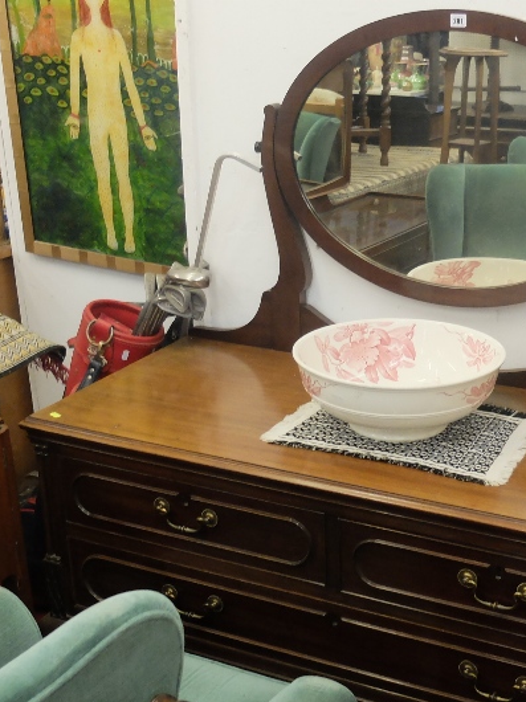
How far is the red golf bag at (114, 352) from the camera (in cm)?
215.8
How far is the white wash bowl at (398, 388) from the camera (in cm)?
182.6
